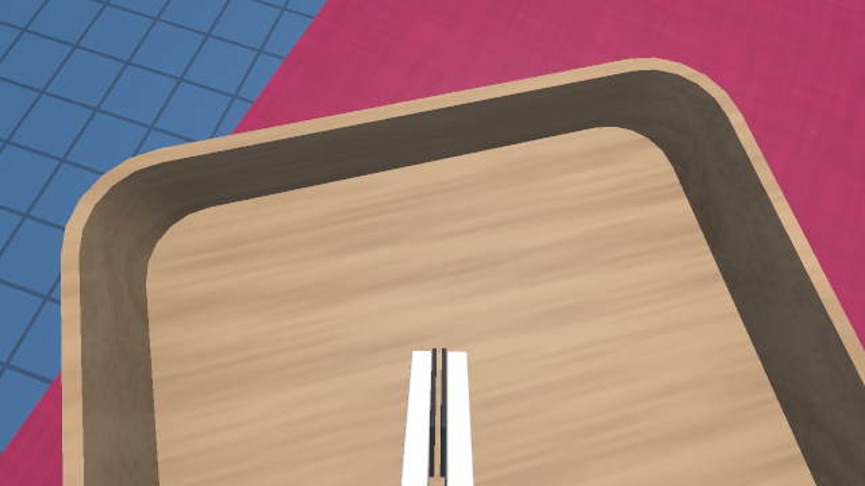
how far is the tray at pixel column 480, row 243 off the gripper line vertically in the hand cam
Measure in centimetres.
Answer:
Jog 1.3 centimeters up.
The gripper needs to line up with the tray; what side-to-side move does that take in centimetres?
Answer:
1.5 centimeters to the right, more or less.
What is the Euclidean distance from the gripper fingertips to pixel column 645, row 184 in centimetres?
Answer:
My estimate: 11.3 centimeters.
